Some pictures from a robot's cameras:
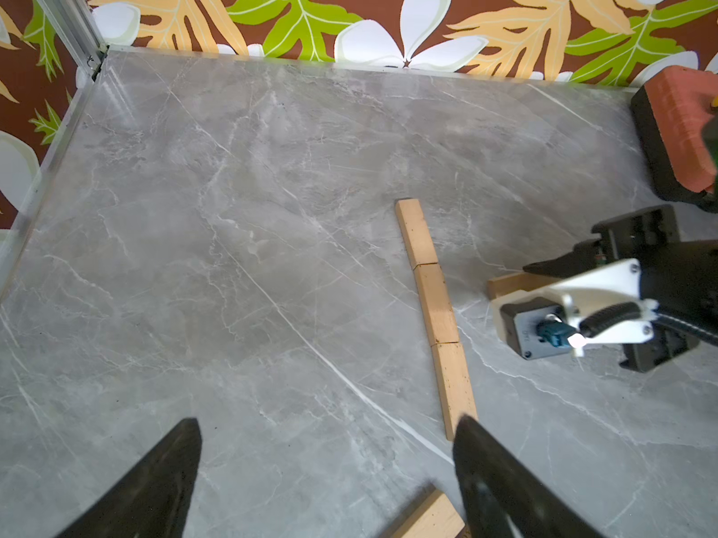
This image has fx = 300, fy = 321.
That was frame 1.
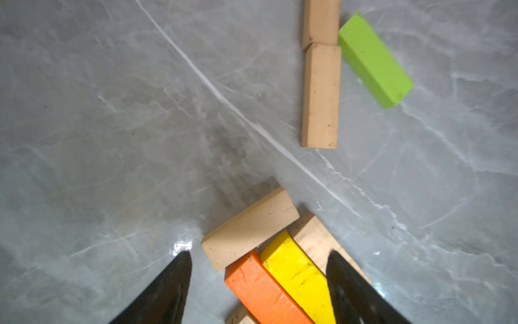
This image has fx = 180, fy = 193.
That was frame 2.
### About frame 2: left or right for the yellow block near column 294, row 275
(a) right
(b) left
a

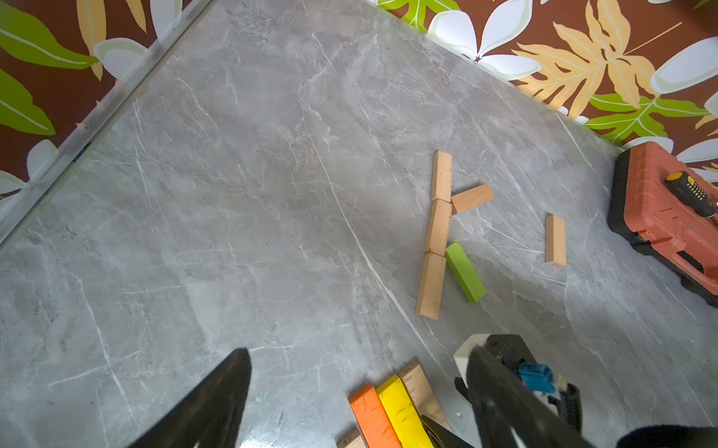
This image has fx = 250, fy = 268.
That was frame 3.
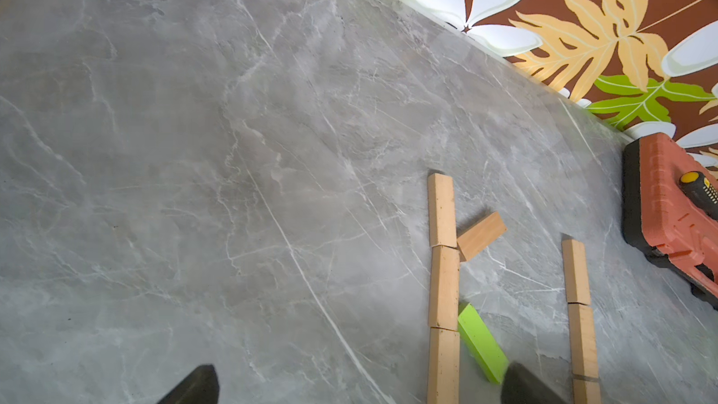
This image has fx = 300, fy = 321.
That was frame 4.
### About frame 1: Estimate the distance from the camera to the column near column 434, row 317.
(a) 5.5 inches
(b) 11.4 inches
b

